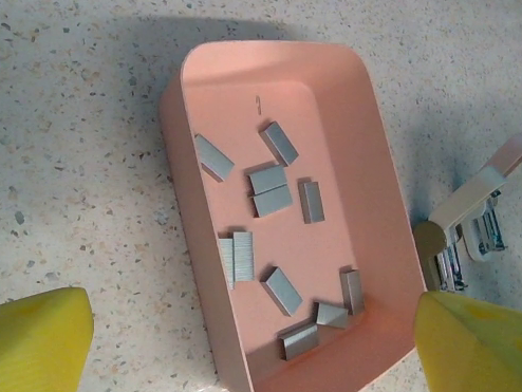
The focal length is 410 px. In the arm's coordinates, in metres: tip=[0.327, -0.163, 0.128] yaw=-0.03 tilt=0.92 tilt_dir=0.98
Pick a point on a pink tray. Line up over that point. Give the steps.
Pink tray: pixel (185, 184)
Spot straight below the gripper: (105, 292)
Offset right in the picture ≈ 0.027 m
Offset up in the picture ≈ 0.050 m
Picture right, in the arm's axes = (cos(yaw), sin(yaw)) = (cos(-0.03), sin(-0.03)) = (1.000, -0.030)
Picture up, in the arm's axes = (-sin(yaw), cos(yaw)) = (0.030, 1.000)
Move = offset right × picture right + offset up × picture up = 0.027 × (1.000, -0.030) + 0.050 × (0.030, 1.000) = (0.029, 0.049) m
Target = tip + move = (0.327, -0.163) + (0.029, 0.049) = (0.356, -0.114) m
Distance to move = √(0.029² + 0.049²) = 0.057 m
Already lined up (within 0.02 m)? 0.057 ≥ 0.02, so no
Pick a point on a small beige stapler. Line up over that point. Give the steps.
Small beige stapler: pixel (468, 210)
Spot straight below the gripper: (105, 292)
Offset right in the picture ≈ 0.227 m
Offset up in the picture ≈ 0.051 m
Picture right, in the arm's axes = (cos(yaw), sin(yaw)) = (cos(-0.03), sin(-0.03)) = (1.000, -0.030)
Picture up, in the arm's axes = (-sin(yaw), cos(yaw)) = (0.030, 1.000)
Move = offset right × picture right + offset up × picture up = 0.227 × (1.000, -0.030) + 0.051 × (0.030, 1.000) = (0.229, 0.044) m
Target = tip + move = (0.327, -0.163) + (0.229, 0.044) = (0.556, -0.119) m
Distance to move = √(0.229² + 0.044²) = 0.233 m
Already lined up (within 0.02 m)? 0.233 ≥ 0.02, so no
